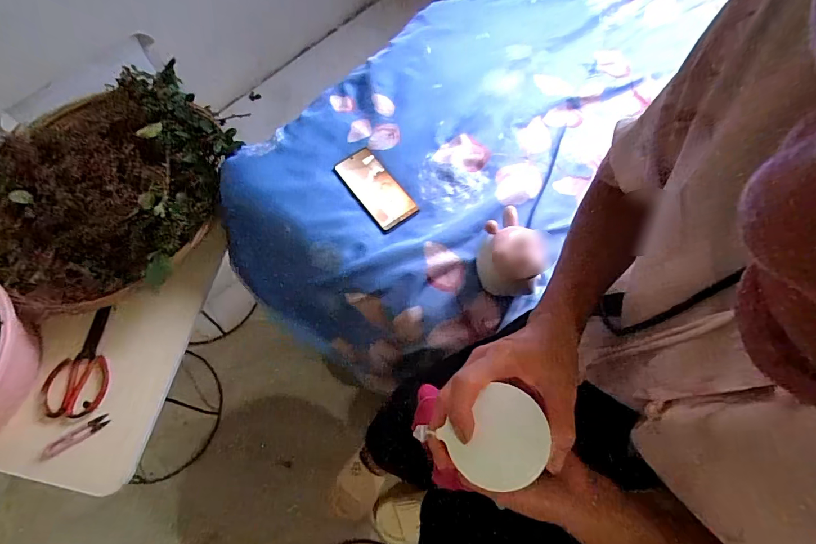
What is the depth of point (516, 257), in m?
0.592
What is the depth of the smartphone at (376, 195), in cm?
72.5
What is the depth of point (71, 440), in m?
0.691
